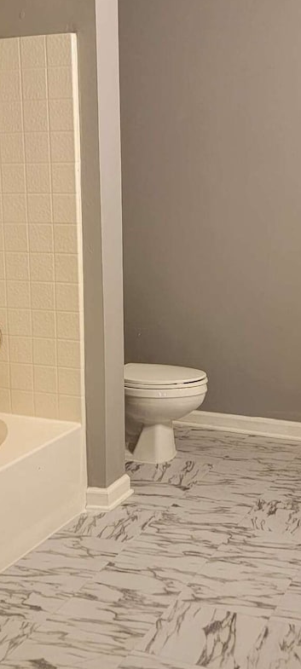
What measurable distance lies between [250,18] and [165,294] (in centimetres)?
120

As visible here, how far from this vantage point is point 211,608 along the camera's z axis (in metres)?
2.26

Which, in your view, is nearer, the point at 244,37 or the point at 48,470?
the point at 48,470

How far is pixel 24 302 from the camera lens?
2921 millimetres

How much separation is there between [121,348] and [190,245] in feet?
3.06

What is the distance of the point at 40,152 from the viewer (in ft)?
9.19

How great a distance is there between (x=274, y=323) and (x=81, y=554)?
4.84 ft

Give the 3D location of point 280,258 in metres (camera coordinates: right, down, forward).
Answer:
(0.54, -0.31, 3.61)

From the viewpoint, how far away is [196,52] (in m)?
3.66

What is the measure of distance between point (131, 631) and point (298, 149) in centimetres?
212

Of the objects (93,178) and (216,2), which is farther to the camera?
(216,2)

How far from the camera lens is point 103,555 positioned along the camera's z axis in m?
2.58

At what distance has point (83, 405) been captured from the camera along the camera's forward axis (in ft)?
9.49

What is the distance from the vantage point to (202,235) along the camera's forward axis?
3767 millimetres

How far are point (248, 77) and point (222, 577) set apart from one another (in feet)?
6.82

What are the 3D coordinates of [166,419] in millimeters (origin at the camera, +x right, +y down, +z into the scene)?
(63, 331, 3384)

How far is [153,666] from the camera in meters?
2.00

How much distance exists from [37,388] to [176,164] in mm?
1327

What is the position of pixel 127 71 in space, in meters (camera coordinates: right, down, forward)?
(-0.10, -1.15, 3.82)

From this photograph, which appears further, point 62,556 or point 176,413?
point 176,413

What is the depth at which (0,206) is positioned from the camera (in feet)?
9.54
